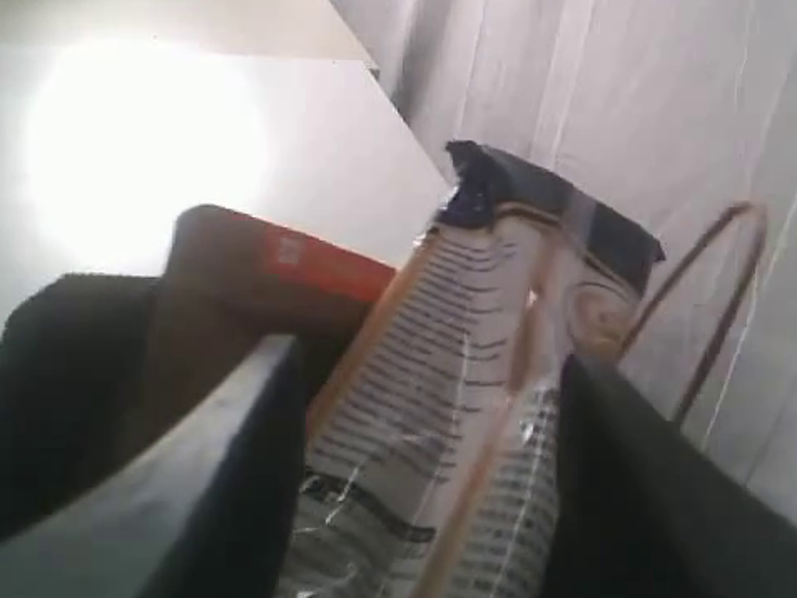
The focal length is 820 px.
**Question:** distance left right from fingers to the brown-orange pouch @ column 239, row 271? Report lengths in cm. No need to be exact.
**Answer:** Probably 5 centimetres to the left.

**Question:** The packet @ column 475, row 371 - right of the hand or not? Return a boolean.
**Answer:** True

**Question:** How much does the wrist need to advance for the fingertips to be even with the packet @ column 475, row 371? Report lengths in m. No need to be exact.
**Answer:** 0.10 metres more.

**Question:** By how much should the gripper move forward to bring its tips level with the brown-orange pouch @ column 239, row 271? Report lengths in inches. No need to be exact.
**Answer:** Still 4 inches.

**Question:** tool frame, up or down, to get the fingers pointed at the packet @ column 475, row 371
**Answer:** It's down in the gripper's frame.

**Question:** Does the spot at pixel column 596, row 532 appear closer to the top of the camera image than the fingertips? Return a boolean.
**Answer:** False.

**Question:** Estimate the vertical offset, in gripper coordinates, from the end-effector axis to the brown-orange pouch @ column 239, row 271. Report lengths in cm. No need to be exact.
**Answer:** Move the gripper 3 centimetres down.

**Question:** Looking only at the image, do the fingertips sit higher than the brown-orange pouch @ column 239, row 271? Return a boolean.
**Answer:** False.

